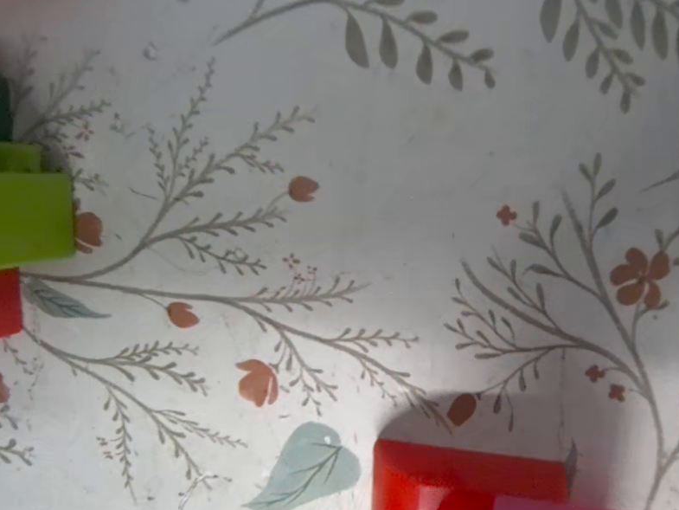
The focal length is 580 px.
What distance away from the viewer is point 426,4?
132 millimetres

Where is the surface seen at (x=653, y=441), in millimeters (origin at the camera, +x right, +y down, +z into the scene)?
(73, 41, 121)

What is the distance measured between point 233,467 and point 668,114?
13.4 cm

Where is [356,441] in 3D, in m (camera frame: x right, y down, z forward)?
(0.005, 0.044, 0.148)

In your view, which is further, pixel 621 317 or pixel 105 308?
pixel 105 308

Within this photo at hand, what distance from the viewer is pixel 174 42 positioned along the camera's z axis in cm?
15.3

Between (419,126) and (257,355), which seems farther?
(257,355)

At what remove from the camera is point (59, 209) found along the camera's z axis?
16.3 centimetres

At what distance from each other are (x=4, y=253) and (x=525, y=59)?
0.120 meters

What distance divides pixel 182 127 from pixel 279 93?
0.025m

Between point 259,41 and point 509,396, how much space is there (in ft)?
0.310

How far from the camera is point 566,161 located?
12.4 centimetres

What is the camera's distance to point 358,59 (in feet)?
0.453

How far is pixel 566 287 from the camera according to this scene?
0.412ft

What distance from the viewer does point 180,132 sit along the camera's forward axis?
6.11 inches

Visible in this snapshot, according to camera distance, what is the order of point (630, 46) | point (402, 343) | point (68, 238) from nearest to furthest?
point (630, 46) < point (402, 343) < point (68, 238)

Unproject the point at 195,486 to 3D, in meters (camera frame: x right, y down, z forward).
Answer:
(-0.037, 0.059, 0.165)

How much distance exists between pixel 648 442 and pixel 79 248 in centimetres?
14.8

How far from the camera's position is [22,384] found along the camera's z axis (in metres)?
0.180

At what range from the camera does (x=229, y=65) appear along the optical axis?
0.488ft

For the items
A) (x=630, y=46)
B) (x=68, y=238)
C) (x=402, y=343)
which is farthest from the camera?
(x=68, y=238)

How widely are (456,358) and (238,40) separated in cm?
8.3

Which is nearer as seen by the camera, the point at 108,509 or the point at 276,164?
the point at 276,164
